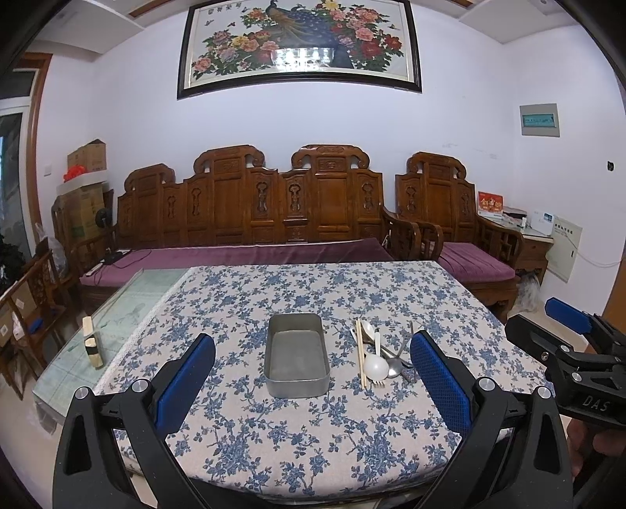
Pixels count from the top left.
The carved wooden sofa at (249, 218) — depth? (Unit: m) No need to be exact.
1.5 m
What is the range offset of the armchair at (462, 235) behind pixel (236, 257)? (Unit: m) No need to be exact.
0.2 m
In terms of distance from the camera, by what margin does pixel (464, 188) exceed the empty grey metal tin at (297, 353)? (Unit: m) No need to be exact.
1.0 m
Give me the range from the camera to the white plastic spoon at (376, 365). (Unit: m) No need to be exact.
0.4 m
